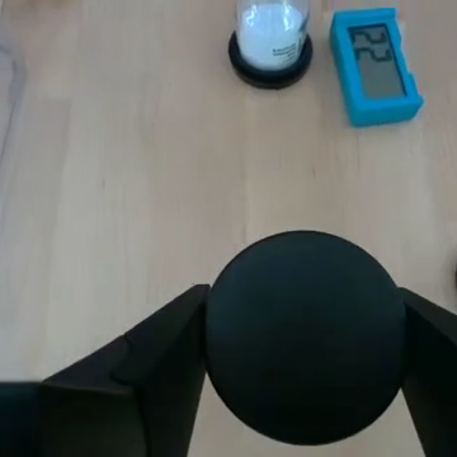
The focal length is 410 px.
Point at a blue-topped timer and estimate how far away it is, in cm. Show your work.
Pixel: (384, 99)
Endpoints: (339, 74), (403, 58)
Size in the image = √((403 − 339)² + (74 − 58)²) = 66 px
Real size ≈ 3.5 cm
Depth = focal length × real size ÷ size in the image = 410 × 3.5 ÷ 66 = 21.7 cm
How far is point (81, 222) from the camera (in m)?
0.200
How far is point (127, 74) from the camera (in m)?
0.226
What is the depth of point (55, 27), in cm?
23.4
